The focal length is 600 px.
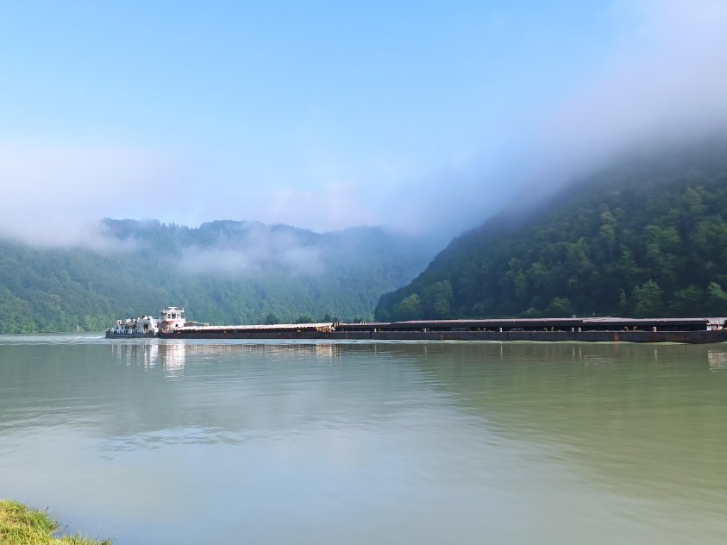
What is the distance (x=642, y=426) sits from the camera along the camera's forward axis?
25129 mm

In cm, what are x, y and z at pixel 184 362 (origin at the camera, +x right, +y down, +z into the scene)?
(-2203, 1122, 7655)

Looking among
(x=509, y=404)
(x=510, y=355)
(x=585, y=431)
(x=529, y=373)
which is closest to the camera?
(x=585, y=431)

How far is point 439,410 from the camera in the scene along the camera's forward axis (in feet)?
106

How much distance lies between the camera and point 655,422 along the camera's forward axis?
25.8 m

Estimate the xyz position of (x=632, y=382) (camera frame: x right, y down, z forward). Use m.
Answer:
(18.93, 7.74, 41.10)

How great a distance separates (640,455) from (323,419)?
1568 centimetres

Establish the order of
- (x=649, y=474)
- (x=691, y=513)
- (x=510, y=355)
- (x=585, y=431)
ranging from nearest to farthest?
(x=691, y=513) → (x=649, y=474) → (x=585, y=431) → (x=510, y=355)

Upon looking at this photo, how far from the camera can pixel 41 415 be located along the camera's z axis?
35.5 metres

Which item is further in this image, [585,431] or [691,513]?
[585,431]

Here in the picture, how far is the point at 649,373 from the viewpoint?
4653cm

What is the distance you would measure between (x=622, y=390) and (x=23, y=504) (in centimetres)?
3273

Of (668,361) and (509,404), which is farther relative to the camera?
(668,361)

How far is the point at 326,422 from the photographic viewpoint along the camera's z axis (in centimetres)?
2985

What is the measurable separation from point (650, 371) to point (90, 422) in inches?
1626

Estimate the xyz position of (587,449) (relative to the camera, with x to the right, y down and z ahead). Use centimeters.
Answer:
(817, 645, 2138)

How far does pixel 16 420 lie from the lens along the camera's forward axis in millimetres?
33859

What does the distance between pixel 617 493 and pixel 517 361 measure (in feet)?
155

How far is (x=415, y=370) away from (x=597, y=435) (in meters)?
33.2

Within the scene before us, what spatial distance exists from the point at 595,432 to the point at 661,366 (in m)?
32.5

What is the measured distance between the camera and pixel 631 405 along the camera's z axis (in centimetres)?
3082

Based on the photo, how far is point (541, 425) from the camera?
26.3m
